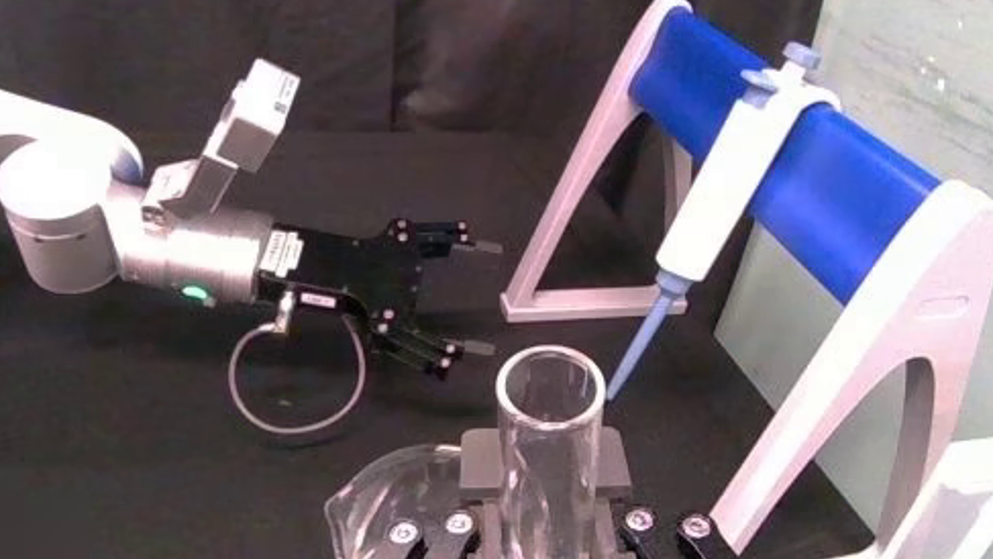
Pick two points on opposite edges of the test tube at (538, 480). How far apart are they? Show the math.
True span ≈ 1.6 cm
Opposite edges: (504, 480), (596, 480)
Span in the image = 596 − 504 = 92 px
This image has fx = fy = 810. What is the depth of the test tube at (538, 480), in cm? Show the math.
Depth = focal length × true span ÷ span in the image = 810 × 1.6 ÷ 92 = 14.1 cm
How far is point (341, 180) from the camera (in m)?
0.83
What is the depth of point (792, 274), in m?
1.00
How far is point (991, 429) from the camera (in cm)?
75.9
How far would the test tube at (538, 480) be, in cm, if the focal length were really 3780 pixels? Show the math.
Depth = focal length × true span ÷ span in the image = 3780 × 1.6 ÷ 92 = 65.7 cm
